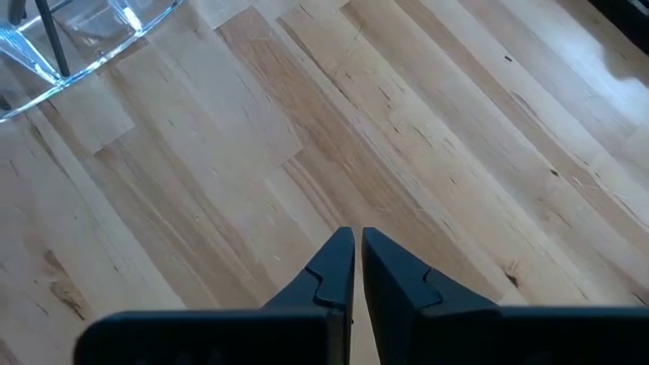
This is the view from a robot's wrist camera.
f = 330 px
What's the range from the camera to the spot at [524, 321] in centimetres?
About 3.4 cm.
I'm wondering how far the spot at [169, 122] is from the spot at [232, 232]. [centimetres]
About 9.2 cm.
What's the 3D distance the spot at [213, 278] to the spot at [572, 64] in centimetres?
About 32.6 cm.
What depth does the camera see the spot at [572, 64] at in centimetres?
About 27.0 cm.
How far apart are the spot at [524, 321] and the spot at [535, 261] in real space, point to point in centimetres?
About 23.8 cm.
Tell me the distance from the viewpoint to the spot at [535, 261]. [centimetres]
About 23.3 cm.
